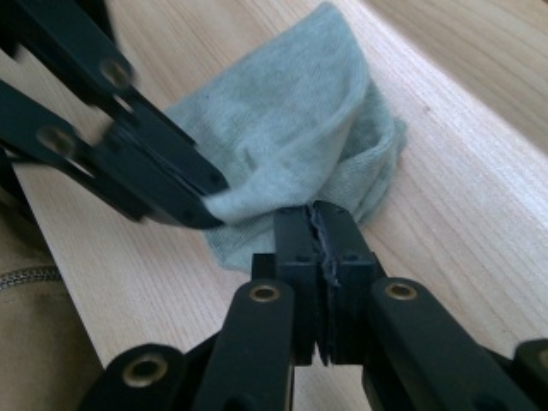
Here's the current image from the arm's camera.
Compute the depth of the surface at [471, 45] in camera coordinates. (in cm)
14.0 cm
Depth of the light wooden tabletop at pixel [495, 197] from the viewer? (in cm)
12.5 cm
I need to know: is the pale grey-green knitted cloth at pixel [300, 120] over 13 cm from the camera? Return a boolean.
false
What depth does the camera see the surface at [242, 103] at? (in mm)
107 mm
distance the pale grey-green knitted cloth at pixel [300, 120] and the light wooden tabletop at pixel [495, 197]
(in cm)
7.5 cm
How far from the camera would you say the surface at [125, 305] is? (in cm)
14.9 cm
